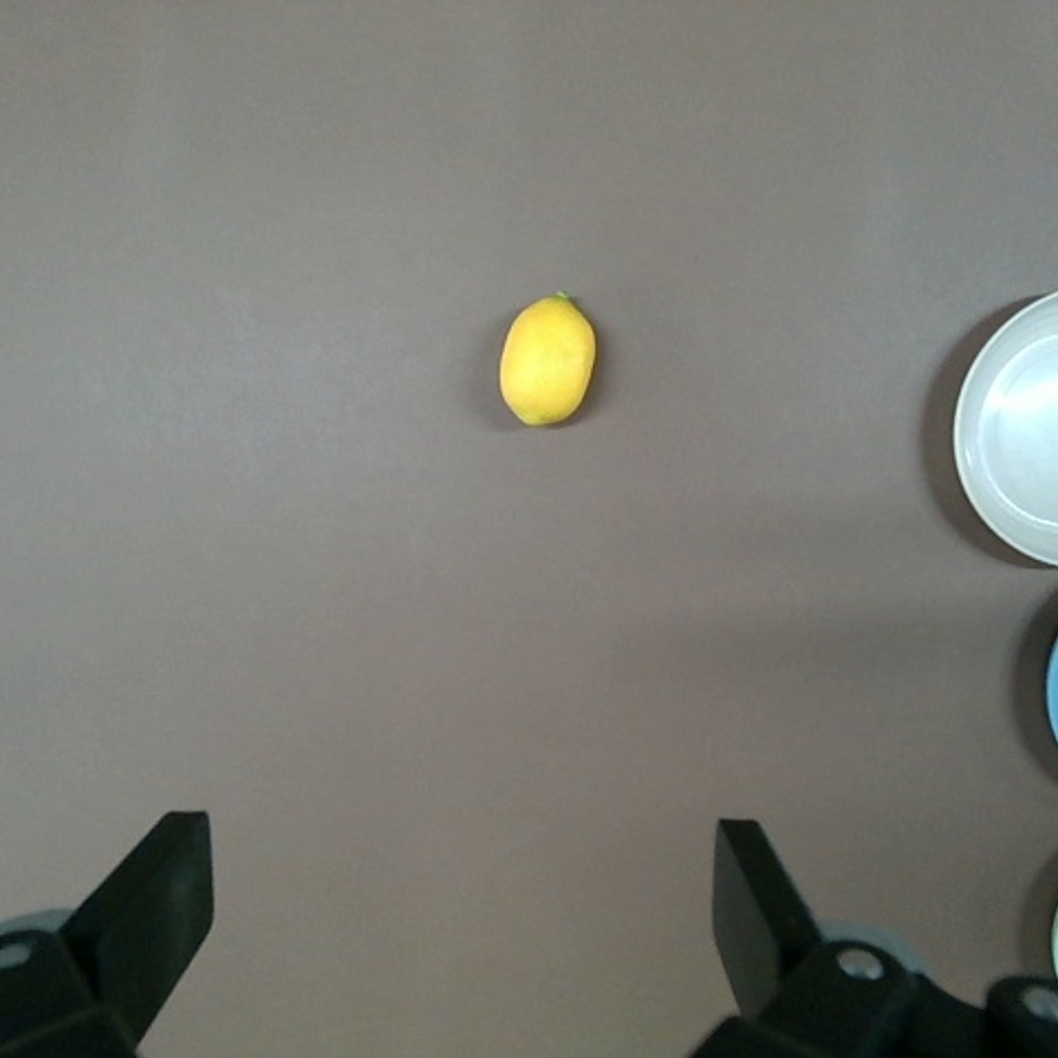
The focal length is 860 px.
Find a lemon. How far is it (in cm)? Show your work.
Location: (547, 353)
Edge pixels: (547, 298), (547, 424)
Span in pixels = 424 - 298 = 126 px
Physical span ≈ 8.4 cm
Distance from the camera = focal length × physical span / span in pixels = 860 × 8.4 / 126 = 57.3 cm
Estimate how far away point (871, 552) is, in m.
0.626
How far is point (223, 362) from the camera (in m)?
0.627
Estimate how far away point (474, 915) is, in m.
0.665
